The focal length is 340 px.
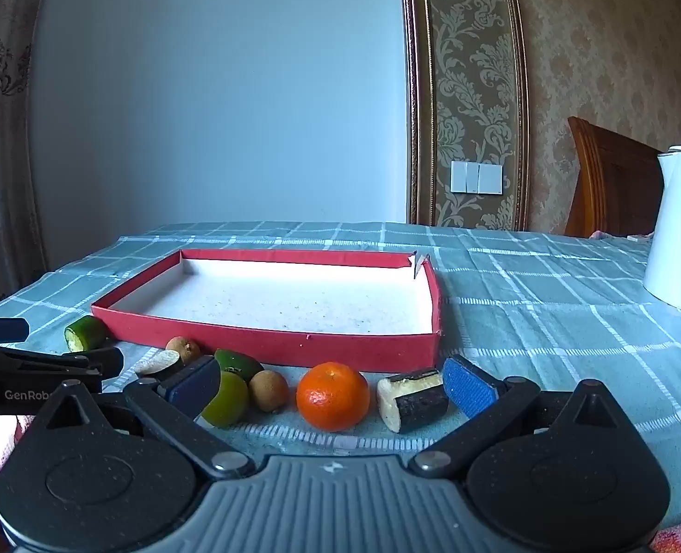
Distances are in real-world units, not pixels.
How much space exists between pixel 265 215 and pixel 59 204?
712mm

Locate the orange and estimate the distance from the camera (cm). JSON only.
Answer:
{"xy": [332, 396], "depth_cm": 18.5}

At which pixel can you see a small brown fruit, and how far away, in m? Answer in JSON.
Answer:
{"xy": [269, 390], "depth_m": 0.201}

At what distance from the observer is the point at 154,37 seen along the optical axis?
732 millimetres

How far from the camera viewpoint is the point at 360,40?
0.807 meters

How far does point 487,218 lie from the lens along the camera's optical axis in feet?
3.118

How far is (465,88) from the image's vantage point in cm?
82.2

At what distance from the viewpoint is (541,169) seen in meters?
0.977

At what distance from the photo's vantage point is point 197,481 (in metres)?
0.048

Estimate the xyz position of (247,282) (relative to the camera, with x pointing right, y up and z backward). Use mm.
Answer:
(-110, -8, -404)

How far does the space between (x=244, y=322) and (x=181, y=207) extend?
29.13 inches

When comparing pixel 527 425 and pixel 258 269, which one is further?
pixel 258 269

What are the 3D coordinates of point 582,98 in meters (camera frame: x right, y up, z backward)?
(0.885, 0.646, -0.908)

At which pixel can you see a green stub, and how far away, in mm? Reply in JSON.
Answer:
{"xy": [84, 333], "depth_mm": 244}

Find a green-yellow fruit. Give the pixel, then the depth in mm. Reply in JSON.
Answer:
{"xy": [227, 398], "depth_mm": 186}

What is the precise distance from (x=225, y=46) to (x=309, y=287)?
81.3cm

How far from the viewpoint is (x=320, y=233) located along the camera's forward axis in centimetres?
66.0

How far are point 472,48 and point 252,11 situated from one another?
63.6 centimetres

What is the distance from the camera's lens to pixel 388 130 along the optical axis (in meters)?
0.905

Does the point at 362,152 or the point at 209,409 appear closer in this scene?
the point at 209,409

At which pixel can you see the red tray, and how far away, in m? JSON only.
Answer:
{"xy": [290, 343], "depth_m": 0.241}

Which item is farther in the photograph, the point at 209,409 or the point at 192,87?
the point at 192,87
